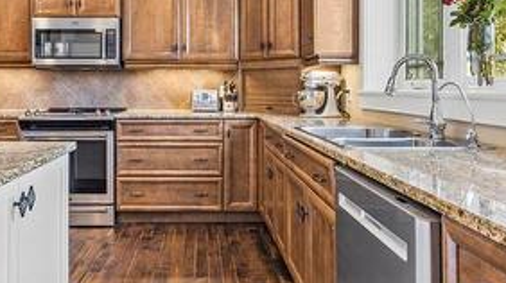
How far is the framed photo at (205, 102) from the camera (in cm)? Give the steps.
Edge pixels: (191, 102), (219, 102)
Actual size ≈ 25.8 cm
Size in pixels = 219 − 191 = 28 px
Focal length ≈ 480 px
Depth = focal length × actual size / size in pixels = 480 × 25.8 / 28 = 442.3 cm
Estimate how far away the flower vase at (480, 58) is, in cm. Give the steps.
Edge pixels: (480, 23), (480, 85)
Actual size ≈ 26.4 cm
Size in pixels = 85 − 23 = 62 px
Depth = focal length × actual size / size in pixels = 480 × 26.4 / 62 = 204.4 cm
